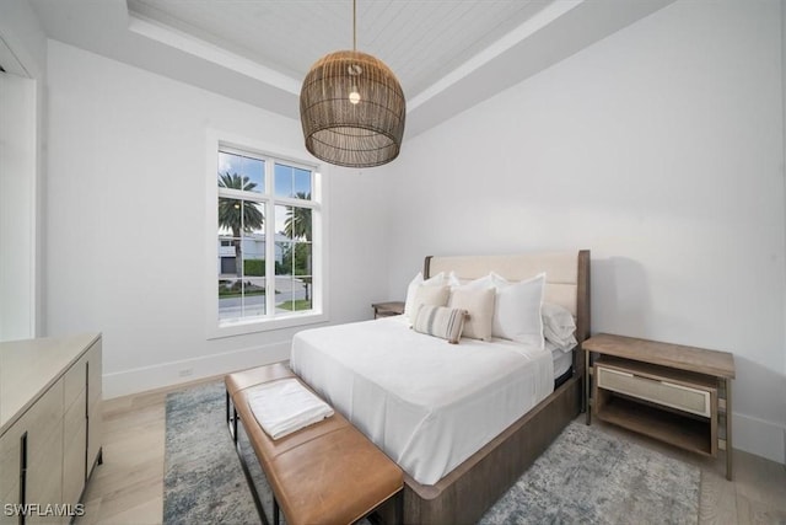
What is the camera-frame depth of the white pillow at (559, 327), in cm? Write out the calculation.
Opposite edges: (559, 304), (563, 352)
Actual size across the view ≈ 36.6 cm
Size in pixels = √((563 − 559)² + (352 − 304)²) = 48 px
Focal length ≈ 280 px
Depth = focal length × actual size / size in pixels = 280 × 36.6 / 48 = 213.5 cm
